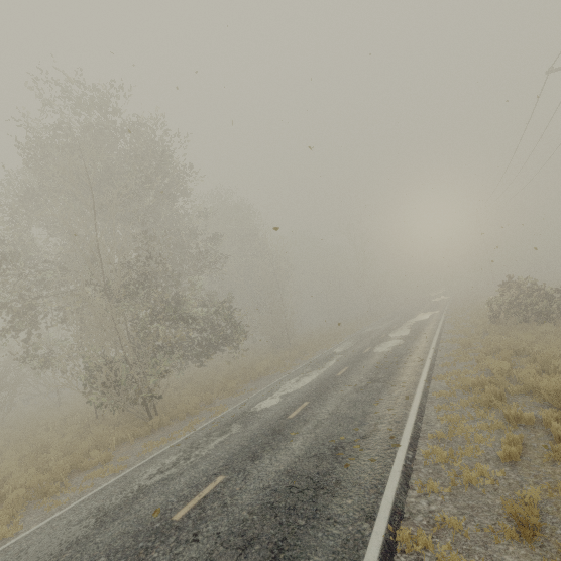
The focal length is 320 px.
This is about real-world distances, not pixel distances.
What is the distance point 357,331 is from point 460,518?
1142 inches

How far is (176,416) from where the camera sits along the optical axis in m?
14.1

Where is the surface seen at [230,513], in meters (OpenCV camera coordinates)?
(-0.92, 4.27, 5.65)

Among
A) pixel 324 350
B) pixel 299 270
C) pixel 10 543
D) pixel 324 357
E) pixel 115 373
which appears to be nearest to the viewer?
pixel 10 543

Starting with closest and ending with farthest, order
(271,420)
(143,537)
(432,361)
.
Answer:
(143,537) < (271,420) < (432,361)

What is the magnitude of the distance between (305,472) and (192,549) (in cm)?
263

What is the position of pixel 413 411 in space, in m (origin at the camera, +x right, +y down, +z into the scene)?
(3.71, 3.70, 9.07)

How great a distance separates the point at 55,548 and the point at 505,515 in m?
7.75

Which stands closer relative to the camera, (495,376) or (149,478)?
(149,478)

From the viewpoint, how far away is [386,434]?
786cm

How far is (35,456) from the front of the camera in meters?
11.3

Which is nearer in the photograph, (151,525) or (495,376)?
(151,525)

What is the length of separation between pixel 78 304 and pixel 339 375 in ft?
41.5

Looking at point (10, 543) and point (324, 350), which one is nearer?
point (10, 543)

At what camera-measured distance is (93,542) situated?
5.53m

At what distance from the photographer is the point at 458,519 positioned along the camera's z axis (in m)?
4.89

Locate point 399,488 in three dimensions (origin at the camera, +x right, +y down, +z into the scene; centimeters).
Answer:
(211, 375, 570)

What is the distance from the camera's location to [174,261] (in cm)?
2106

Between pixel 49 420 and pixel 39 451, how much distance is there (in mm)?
6608

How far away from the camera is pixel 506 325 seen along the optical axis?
18456mm

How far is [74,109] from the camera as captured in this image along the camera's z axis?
15457 millimetres

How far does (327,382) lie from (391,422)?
5.26 meters
